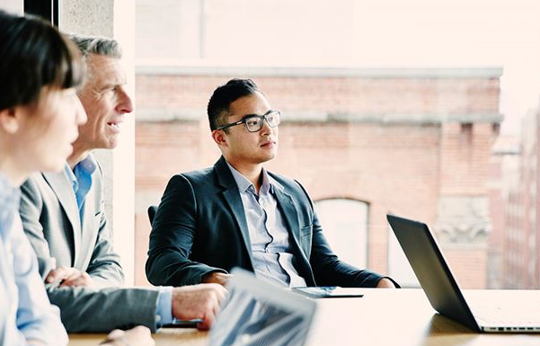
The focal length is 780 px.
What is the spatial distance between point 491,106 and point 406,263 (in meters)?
2.29

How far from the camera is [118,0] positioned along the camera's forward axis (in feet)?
13.1

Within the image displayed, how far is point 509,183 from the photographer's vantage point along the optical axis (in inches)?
319

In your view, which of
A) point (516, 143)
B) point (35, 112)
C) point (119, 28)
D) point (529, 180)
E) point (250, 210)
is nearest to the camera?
point (35, 112)

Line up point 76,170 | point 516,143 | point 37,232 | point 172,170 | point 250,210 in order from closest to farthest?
point 37,232, point 76,170, point 250,210, point 516,143, point 172,170

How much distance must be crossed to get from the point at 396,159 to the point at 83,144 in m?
6.57

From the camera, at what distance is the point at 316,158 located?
323 inches

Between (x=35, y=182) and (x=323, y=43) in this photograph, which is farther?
(x=323, y=43)

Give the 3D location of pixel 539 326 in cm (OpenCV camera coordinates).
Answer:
(63, 36, 182)

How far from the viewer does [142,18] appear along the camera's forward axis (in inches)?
261

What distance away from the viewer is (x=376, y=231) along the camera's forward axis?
7961 mm

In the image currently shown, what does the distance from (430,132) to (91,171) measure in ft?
21.8

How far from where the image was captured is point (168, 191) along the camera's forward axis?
3.07 m

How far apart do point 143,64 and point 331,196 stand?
101 inches

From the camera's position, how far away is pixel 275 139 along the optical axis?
10.6ft

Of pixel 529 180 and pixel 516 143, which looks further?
pixel 516 143

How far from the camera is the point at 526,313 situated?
2014mm

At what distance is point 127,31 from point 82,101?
1.83m

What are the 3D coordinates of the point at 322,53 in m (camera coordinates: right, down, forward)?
(0.48, -1.09, 7.19)

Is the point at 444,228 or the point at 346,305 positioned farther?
the point at 444,228

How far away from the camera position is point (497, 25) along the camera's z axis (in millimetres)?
6624

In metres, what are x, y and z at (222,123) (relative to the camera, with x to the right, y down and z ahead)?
(-0.20, -0.21, 3.25)

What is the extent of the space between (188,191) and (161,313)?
1.36 metres
